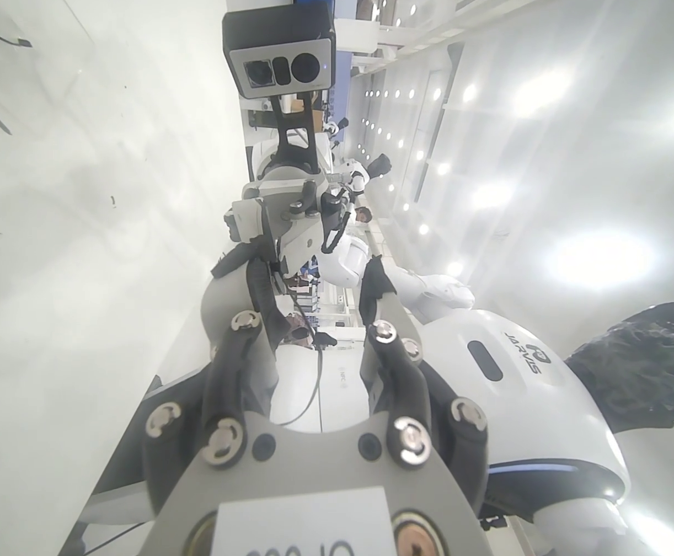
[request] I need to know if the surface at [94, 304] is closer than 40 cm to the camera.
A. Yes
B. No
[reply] A. Yes
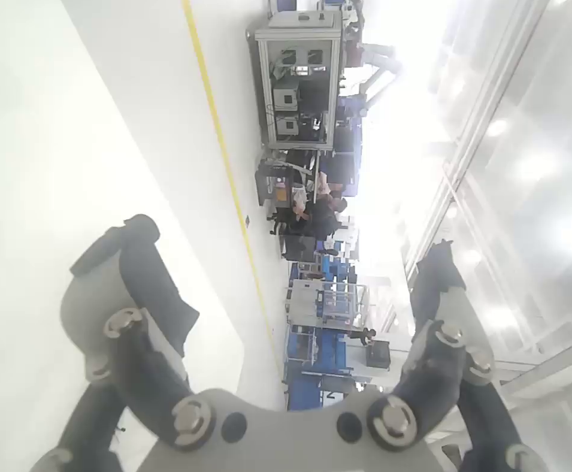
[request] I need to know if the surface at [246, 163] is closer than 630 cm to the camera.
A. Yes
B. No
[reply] A. Yes
